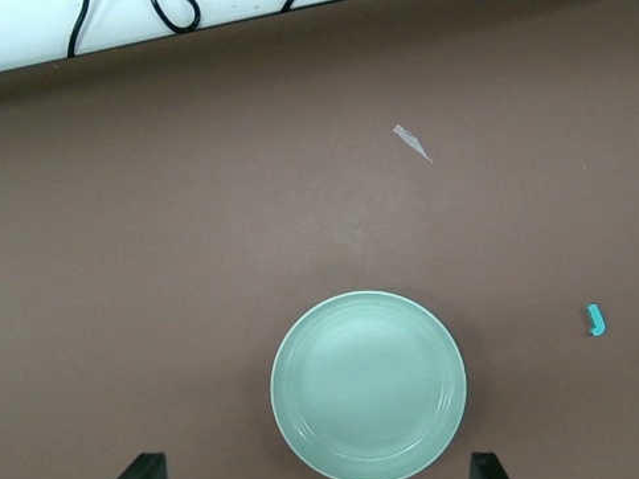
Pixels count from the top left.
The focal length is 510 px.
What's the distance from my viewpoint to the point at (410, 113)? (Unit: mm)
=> 547 millimeters.
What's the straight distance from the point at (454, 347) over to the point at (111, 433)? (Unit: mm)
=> 377 millimeters.
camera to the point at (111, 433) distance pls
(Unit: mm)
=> 553 millimeters.
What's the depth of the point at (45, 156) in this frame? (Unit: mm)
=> 579 millimeters.
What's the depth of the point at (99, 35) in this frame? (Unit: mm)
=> 575 millimeters.
